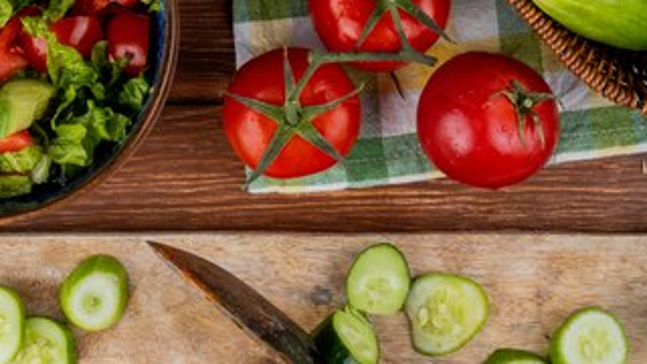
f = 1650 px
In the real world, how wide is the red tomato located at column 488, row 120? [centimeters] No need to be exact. It measures about 6 centimetres.
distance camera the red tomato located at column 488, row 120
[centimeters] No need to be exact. About 72 centimetres.
